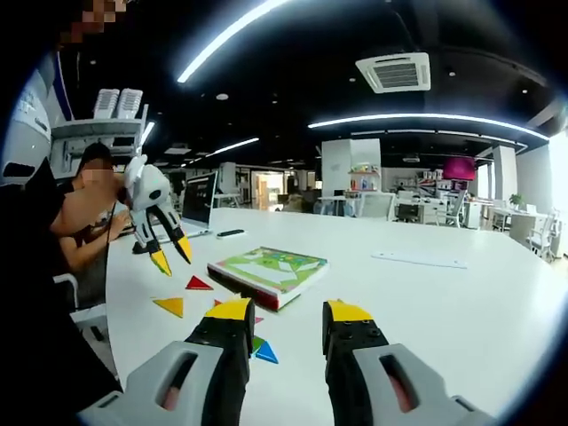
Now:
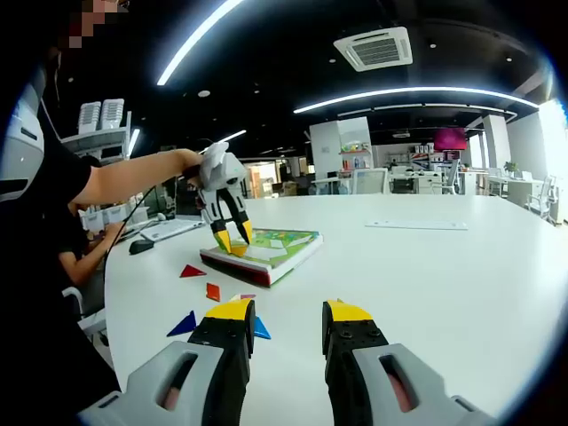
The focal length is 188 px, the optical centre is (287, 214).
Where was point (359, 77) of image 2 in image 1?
[377, 99]
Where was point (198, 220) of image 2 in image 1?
[205, 227]
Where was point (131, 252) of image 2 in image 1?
[134, 251]
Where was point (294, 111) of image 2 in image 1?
[308, 125]
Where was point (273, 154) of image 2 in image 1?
[283, 165]
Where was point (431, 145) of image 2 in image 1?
[440, 171]
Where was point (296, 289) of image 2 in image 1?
[303, 316]
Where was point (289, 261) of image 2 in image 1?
[298, 287]
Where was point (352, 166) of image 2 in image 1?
[360, 186]
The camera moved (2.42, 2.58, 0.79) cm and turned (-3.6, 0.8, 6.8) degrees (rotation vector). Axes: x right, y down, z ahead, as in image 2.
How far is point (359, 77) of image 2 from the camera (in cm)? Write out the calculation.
In image 1: (377, 99)
Lens distortion: too large to triangulate
Depth by eye ≈ 252.5 cm
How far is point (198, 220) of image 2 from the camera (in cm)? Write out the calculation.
In image 1: (205, 227)
Lens distortion: too large to triangulate
Depth by eye ≈ 79.3 cm
